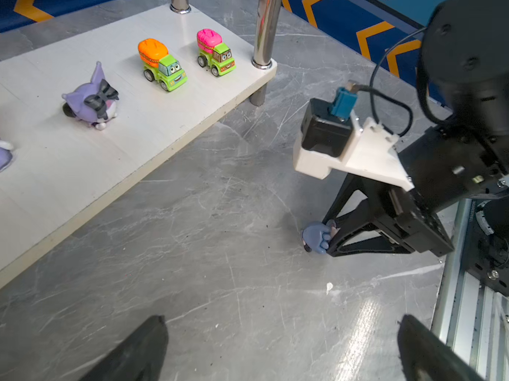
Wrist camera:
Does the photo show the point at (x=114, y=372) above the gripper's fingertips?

Nope.

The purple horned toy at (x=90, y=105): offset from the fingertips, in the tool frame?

It's 0.170 m left, 0.050 m up and 0.164 m forward in the gripper's frame.

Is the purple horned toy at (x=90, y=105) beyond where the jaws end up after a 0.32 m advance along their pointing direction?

Nope

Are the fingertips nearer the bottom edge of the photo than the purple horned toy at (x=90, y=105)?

Yep.

